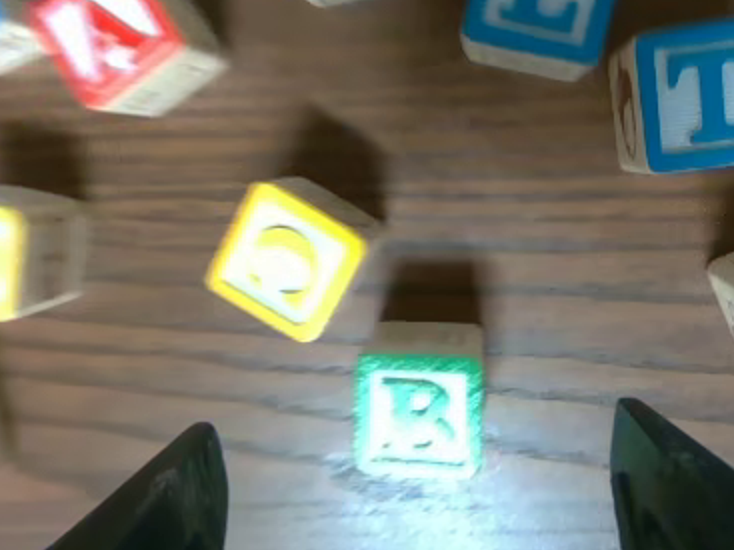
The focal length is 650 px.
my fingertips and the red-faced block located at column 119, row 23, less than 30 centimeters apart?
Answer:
Yes.
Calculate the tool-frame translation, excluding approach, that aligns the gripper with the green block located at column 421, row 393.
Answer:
Right: 0.5 centimeters / down: 2.7 centimeters.
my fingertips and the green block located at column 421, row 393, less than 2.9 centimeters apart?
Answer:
No.
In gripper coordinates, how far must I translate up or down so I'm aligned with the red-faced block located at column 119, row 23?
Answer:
Up: 5.2 centimeters.
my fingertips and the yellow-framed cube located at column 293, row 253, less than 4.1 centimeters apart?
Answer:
No.
